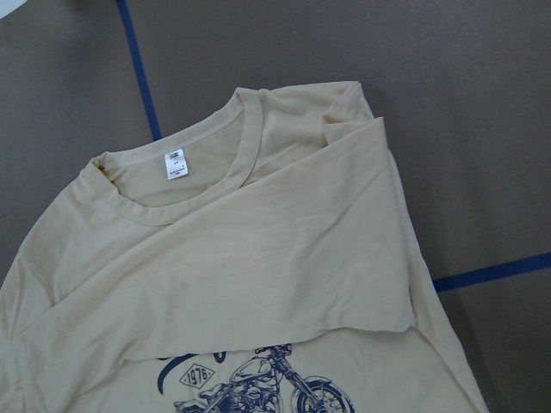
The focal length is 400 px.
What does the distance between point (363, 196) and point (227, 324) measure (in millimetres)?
164

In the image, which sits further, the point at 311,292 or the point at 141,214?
the point at 141,214

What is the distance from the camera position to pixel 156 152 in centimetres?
38.3

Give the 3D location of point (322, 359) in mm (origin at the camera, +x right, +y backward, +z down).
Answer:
(37, -326, 126)

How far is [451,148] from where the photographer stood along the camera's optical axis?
0.295m

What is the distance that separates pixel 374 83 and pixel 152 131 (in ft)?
0.691

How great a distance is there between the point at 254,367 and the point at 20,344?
0.938ft

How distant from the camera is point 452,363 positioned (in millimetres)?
284

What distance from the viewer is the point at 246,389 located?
1.144ft

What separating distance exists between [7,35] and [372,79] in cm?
41.8

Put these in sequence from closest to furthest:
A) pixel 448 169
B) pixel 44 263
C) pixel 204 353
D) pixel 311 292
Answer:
pixel 448 169, pixel 311 292, pixel 204 353, pixel 44 263

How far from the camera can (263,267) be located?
13.42 inches

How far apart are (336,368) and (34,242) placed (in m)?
0.345

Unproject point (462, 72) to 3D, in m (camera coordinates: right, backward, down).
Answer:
(0.137, -0.293, -0.098)

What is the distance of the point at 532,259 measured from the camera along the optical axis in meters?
0.278

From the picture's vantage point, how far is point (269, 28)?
34.5 centimetres

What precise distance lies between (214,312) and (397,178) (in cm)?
19.5

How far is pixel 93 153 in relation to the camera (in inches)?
16.16

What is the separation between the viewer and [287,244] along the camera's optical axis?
13.13 inches

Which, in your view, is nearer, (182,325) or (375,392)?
(375,392)

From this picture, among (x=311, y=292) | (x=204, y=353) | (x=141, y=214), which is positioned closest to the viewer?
(x=311, y=292)

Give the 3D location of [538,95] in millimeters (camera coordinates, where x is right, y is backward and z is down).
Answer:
(183, -277, -76)

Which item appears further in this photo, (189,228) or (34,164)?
(34,164)
